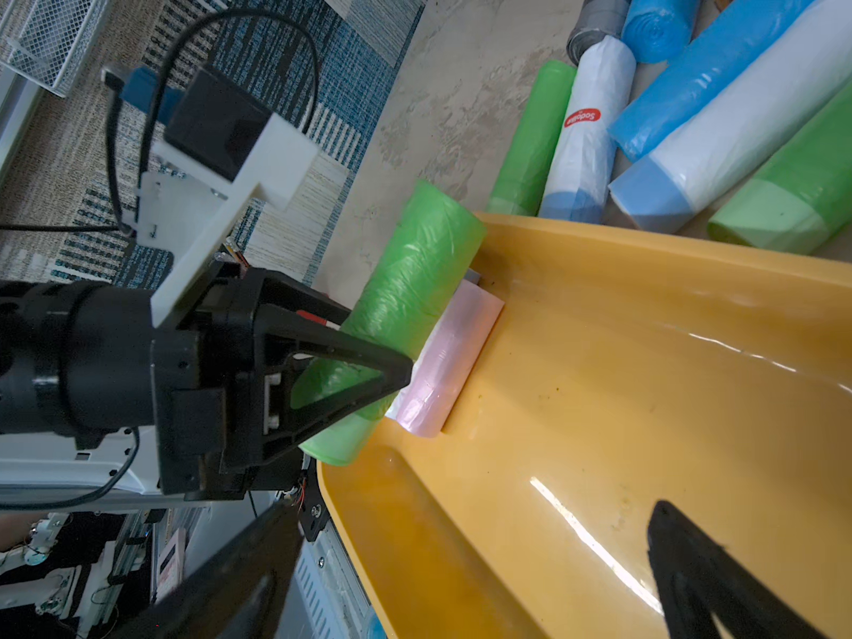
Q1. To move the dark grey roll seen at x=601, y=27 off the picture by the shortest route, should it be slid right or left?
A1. Right

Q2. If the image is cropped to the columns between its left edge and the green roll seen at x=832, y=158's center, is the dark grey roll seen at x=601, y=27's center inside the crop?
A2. Yes

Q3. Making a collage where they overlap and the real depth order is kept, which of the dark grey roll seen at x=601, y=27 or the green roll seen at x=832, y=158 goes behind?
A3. The dark grey roll

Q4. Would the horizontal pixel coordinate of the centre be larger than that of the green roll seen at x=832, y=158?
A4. No

